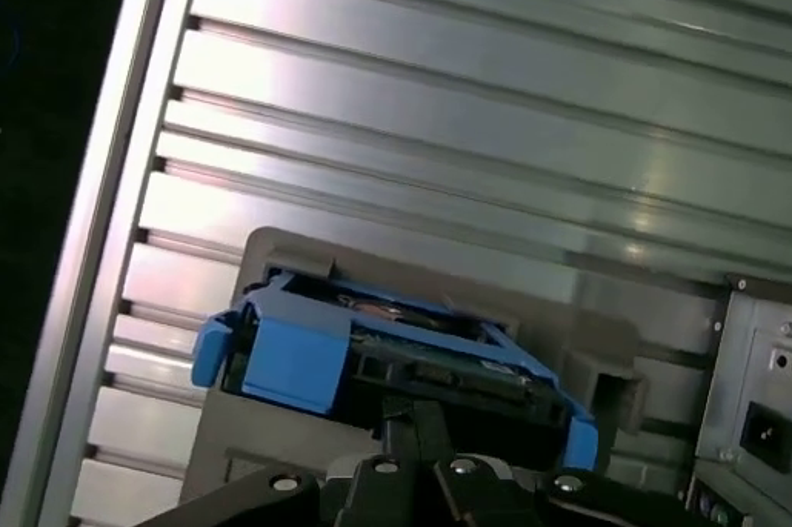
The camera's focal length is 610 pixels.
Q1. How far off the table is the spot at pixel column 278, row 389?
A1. About 160 millimetres.

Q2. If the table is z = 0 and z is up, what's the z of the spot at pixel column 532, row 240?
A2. About 0 millimetres.

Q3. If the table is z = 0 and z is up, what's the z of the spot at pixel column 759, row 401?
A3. About 31 millimetres.

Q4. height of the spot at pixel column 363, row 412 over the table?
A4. About 156 millimetres.

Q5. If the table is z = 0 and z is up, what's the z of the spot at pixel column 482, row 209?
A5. About 0 millimetres.

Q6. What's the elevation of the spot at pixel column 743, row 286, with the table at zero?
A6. About 20 millimetres.

